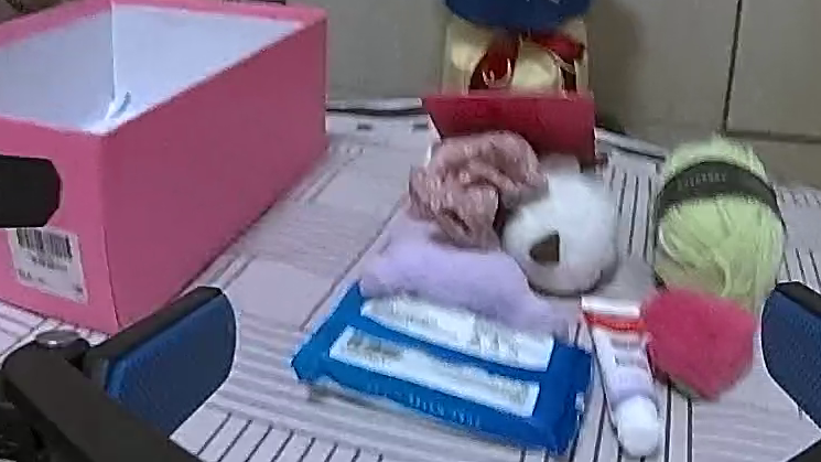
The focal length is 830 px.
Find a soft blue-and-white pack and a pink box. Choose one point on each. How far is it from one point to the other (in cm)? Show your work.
Soft blue-and-white pack: at (453, 366), depth ≈ 35.1 cm
Pink box: at (177, 113), depth ≈ 39.8 cm
Gap in the image plane ≈ 18.1 cm
Depth gap = 39.8 − 35.1 = 4.7 cm
Total distance = √(gap in the image plane² + depth gap²) = √(18.1² + 4.7²) = 18.7 cm
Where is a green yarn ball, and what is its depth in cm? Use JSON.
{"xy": [723, 242], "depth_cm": 43.2}
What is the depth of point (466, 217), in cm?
40.4
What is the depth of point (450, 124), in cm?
44.8
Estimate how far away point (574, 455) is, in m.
0.327
